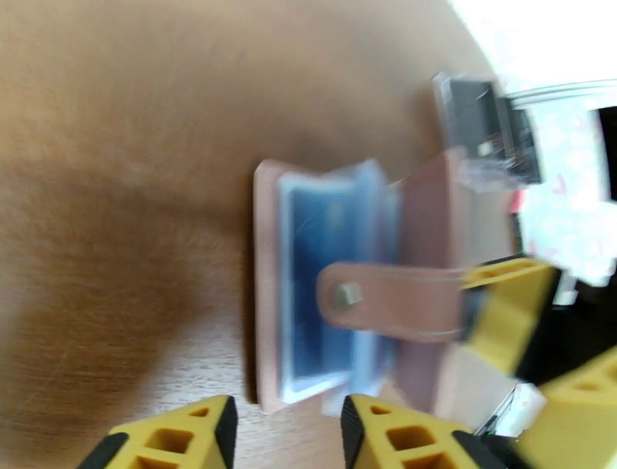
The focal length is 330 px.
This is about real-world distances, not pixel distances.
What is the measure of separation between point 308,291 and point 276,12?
0.466 ft

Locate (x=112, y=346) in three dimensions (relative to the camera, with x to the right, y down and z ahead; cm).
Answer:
(-6.1, 3.4, 9.1)

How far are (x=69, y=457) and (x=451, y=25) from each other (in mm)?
566

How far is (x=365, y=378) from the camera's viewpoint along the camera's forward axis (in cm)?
12.3

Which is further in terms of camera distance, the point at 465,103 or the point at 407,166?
the point at 465,103

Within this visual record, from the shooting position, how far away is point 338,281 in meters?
0.112

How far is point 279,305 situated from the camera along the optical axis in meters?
0.129

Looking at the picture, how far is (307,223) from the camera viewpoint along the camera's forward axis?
13.6cm

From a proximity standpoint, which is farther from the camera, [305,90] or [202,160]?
[305,90]

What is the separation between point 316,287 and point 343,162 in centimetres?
6.9

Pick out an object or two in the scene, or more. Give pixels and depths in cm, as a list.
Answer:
- card holder [332, 309]: 11.3 cm

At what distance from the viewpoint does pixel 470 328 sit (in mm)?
111

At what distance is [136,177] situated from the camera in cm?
9.9

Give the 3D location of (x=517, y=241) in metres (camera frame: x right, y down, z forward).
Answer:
(0.382, -0.003, 0.459)

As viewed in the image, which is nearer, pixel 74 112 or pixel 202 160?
pixel 74 112

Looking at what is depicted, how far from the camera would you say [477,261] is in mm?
300

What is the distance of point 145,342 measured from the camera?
99 mm

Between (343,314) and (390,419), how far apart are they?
0.151 ft
